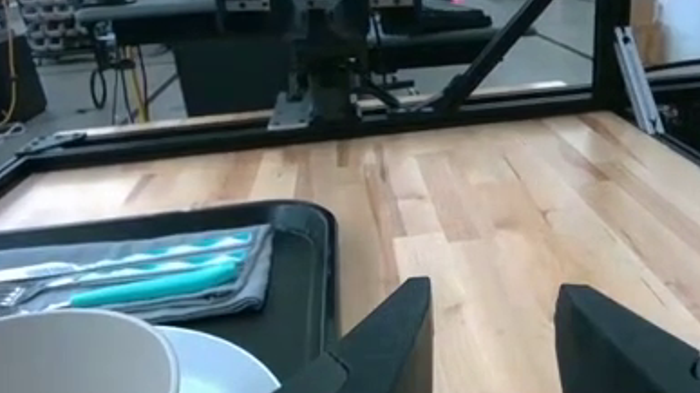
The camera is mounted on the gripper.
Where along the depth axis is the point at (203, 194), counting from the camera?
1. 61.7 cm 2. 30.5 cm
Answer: 1
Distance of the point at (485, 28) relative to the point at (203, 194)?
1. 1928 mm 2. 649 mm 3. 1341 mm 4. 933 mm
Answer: 2
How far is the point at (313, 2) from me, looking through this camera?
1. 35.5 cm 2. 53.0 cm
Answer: 2
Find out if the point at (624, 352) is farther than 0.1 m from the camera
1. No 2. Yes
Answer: 1
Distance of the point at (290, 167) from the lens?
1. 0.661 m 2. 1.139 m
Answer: 1
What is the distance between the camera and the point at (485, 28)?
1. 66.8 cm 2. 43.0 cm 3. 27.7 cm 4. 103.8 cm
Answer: 4
